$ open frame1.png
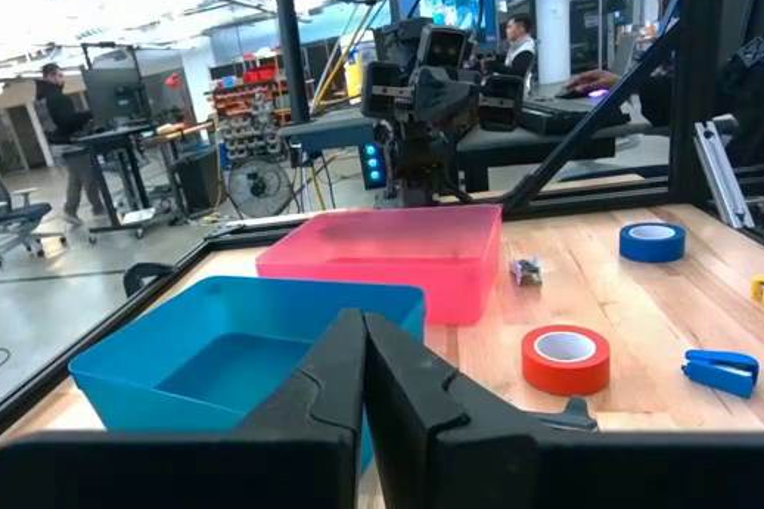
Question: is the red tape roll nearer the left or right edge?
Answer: right

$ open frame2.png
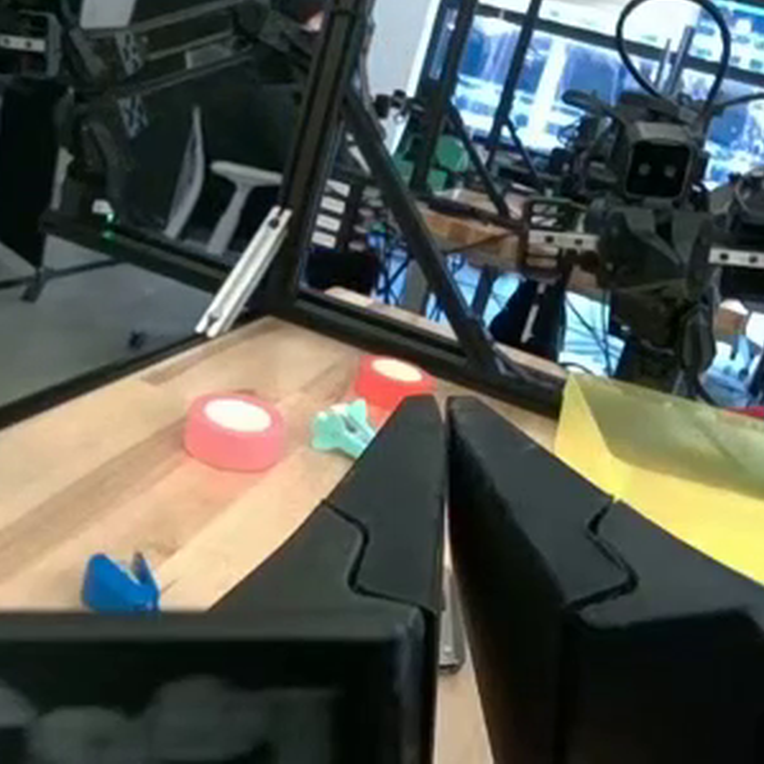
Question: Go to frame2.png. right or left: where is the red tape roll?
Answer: left

